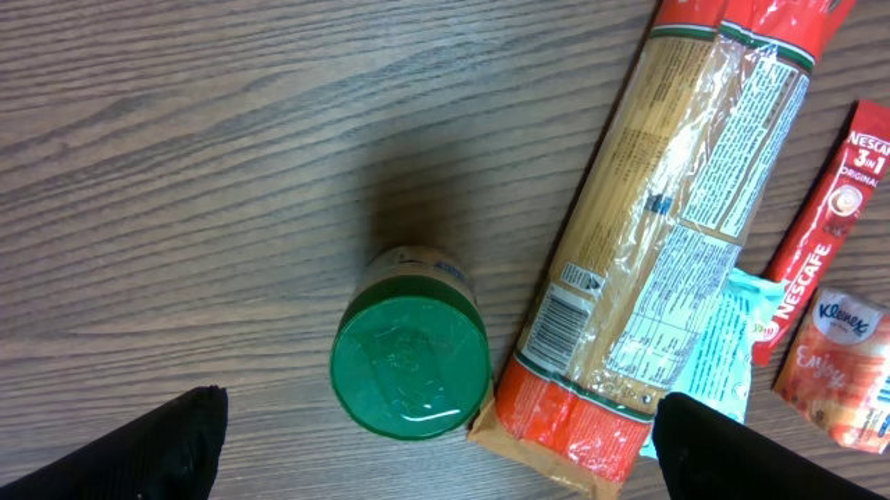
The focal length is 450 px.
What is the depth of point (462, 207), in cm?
24.8
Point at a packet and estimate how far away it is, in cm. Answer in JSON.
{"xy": [832, 382], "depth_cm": 24.4}
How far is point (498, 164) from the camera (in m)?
0.243
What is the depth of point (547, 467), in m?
0.250
